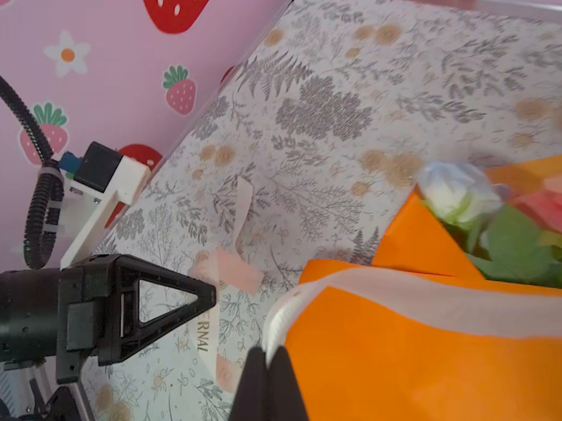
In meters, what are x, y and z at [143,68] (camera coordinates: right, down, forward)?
(-0.239, -0.234, 0.594)

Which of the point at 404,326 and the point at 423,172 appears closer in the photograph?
the point at 404,326

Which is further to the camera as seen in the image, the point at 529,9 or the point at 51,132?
the point at 51,132

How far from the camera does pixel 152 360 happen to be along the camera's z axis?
48.2 centimetres

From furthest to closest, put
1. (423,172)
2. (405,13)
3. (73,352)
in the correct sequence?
(405,13) > (423,172) > (73,352)

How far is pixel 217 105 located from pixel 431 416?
51.7cm

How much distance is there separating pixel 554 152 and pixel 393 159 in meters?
0.15

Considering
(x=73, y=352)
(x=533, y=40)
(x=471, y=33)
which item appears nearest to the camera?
(x=73, y=352)

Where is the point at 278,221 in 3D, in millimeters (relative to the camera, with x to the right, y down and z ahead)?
(-5, 10, 479)

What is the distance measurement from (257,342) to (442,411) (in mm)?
197

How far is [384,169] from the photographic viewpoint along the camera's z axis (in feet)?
1.44

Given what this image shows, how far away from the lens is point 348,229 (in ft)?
1.41

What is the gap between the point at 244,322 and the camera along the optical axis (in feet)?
1.46

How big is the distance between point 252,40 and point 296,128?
29.7 cm

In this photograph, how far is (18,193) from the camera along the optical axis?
22.03 inches

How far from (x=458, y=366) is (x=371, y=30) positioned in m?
0.44

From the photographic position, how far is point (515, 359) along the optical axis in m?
0.28

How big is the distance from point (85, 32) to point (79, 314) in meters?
0.46

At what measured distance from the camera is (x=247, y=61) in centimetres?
64.4

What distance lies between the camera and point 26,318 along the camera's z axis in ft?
0.78

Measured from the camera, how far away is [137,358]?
1.618 ft

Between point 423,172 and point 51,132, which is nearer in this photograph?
point 423,172

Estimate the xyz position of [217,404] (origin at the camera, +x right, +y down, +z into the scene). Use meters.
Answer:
(-0.071, 0.197, 0.422)
